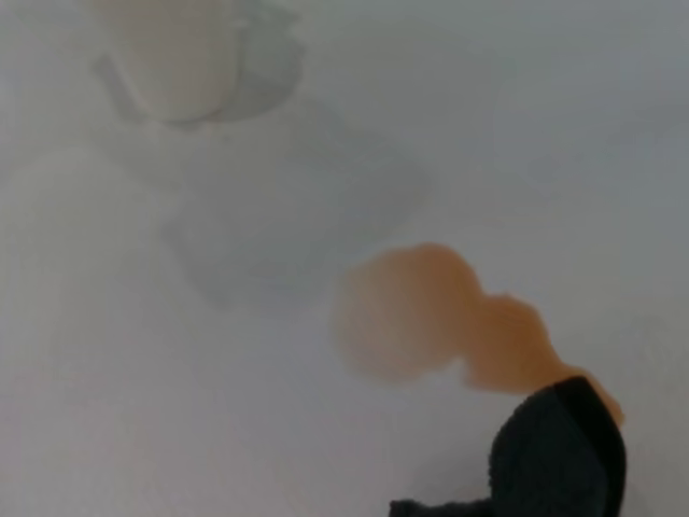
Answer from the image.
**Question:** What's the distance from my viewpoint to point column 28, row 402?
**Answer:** 24.3 centimeters

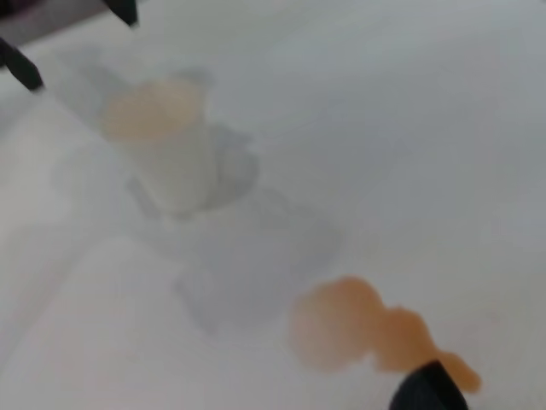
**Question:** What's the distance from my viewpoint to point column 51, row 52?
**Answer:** 60.3 centimeters

